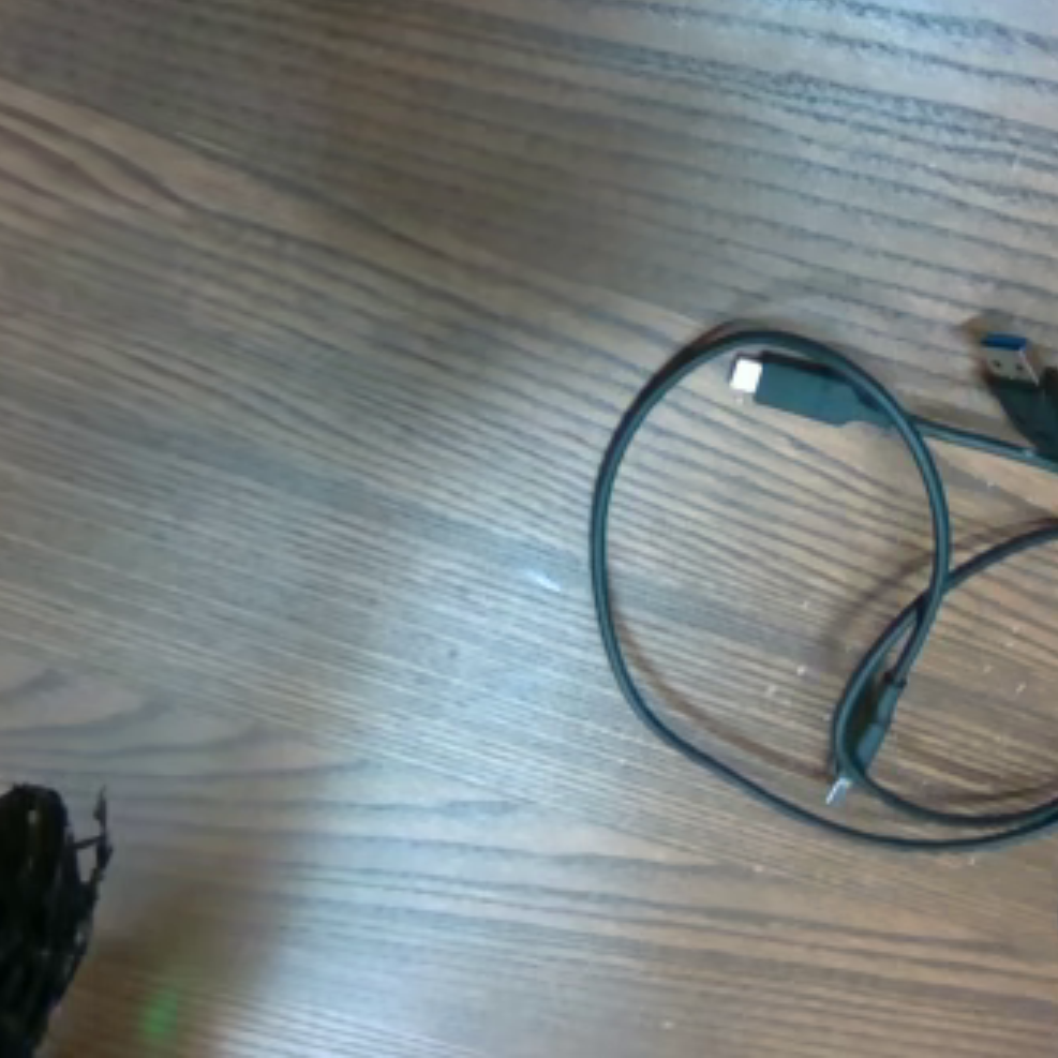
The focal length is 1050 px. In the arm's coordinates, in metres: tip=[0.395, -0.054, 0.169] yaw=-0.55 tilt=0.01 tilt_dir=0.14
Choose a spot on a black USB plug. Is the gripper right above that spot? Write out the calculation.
Black USB plug: pixel (1033, 397)
Going straight down, the gripper lands at: (583, 306)
Offset right in the picture ≈ 0.113 m
Offset up in the picture ≈ -0.021 m
Picture right, in the arm's axes = (cos(yaw), sin(yaw)) = (cos(-0.55), sin(-0.55)) = (0.853, -0.523)
Picture up, in the arm's axes = (-sin(yaw), cos(yaw)) = (0.523, 0.853)
Move = offset right × picture right + offset up × picture up = 0.113 × (0.853, -0.523) + (-0.021) × (0.523, 0.853) = (0.085, -0.077) m
Target = tip + move = (0.395, -0.054) + (0.085, -0.077) = (0.480, -0.131) m
Length of the move = √(0.085² + (-0.077)²) = 0.115 m
Lined up (within 0.02 m)? 0.115 ≥ 0.02, so no
